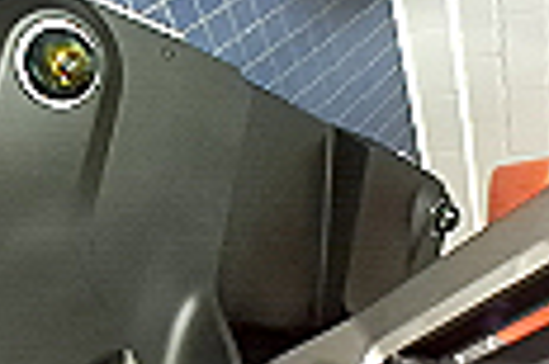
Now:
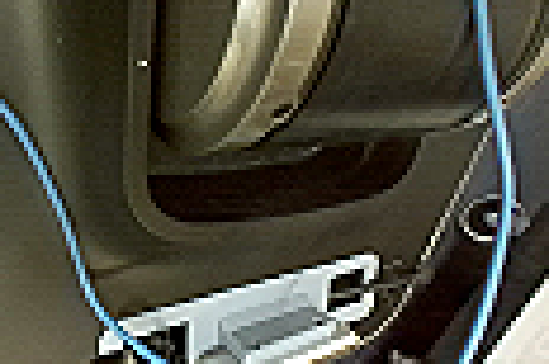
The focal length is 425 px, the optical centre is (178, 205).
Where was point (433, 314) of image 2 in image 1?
out of view
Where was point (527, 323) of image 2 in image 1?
out of view
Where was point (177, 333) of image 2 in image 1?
out of view
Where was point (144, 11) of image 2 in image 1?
out of view
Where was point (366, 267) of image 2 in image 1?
out of view
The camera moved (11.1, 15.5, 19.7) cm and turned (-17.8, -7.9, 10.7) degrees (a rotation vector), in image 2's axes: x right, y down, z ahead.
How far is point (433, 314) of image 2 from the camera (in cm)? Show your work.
Same point in image 1: out of view, so can't triangulate
Estimated depth: about 110.8 cm
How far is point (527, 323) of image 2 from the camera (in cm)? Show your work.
Same point in image 1: out of view, so can't triangulate
Estimated depth: about 84.4 cm
